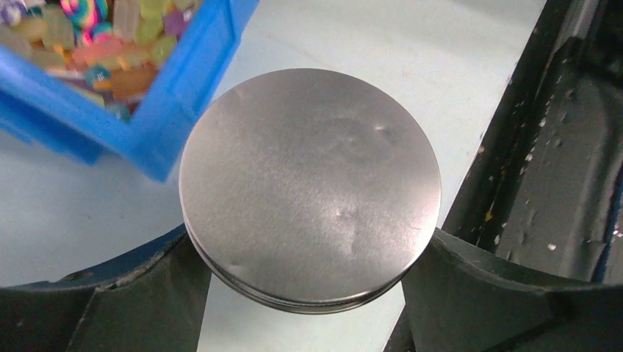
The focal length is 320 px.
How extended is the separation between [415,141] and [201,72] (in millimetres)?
138

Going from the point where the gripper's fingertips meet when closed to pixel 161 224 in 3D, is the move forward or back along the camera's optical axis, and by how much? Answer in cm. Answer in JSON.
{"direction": "forward", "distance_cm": 4.1}

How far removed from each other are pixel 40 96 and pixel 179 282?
0.09 m

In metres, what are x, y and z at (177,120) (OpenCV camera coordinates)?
(-0.075, -0.031, 0.172)

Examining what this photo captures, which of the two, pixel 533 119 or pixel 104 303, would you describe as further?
pixel 533 119

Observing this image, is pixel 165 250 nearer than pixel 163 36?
Yes

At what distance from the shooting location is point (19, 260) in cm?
17.9

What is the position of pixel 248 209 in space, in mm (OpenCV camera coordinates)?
(-19, 9, 91)

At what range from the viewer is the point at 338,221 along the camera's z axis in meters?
0.09

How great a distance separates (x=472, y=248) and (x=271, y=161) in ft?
0.22

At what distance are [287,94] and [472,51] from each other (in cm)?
21.1

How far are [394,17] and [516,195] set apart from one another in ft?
0.56

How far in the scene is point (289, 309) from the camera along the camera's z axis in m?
0.09

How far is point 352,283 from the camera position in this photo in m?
0.08

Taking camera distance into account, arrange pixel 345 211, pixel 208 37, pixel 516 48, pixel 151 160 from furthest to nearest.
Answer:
pixel 516 48
pixel 208 37
pixel 151 160
pixel 345 211

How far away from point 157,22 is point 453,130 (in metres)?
0.21

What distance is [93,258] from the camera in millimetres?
181

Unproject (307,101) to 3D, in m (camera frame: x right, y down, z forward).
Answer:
(-0.002, -0.026, 0.107)

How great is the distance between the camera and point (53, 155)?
0.669 ft

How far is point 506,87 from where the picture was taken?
0.24 metres

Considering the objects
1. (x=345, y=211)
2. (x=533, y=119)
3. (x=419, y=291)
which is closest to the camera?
(x=345, y=211)

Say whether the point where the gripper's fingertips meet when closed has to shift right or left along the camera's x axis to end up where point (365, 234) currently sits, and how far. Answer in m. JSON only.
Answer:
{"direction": "right", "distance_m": 0.017}

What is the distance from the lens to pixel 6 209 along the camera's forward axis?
0.622 ft

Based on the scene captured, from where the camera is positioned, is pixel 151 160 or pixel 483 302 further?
pixel 151 160

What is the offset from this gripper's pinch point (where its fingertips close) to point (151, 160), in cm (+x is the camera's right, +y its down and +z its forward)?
(-8.0, -2.6, 1.0)

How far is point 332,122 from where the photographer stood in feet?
0.34

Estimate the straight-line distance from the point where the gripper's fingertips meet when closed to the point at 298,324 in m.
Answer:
0.07
